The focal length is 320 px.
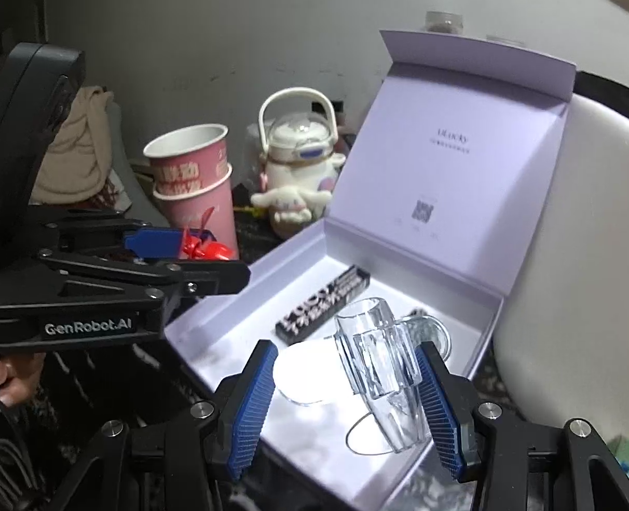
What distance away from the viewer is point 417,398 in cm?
11.0

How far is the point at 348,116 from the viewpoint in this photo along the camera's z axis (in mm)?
566

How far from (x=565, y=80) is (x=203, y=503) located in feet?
1.25

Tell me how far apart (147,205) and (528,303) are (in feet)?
3.40

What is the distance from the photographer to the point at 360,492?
191 mm

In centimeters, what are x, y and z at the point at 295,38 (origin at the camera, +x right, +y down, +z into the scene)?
(-4.8, -42.4, 52.4)

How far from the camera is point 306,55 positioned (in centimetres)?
53.6

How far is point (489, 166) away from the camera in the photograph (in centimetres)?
27.4

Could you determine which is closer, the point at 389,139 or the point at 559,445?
the point at 559,445

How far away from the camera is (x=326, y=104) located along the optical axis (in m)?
0.37

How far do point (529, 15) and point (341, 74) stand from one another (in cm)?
35.1

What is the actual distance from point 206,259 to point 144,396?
207mm

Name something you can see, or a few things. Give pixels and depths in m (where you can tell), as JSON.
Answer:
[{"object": "long black bar", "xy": [324, 302], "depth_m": 0.319}, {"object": "clear plastic toy", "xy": [379, 358]}]

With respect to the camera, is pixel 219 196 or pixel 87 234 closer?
pixel 87 234

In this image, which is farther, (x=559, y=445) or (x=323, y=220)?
(x=323, y=220)

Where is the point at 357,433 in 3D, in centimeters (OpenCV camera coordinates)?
(3.2, 14.4, 23.0)

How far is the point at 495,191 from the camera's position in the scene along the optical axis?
27.0cm

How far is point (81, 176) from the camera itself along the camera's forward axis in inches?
28.76
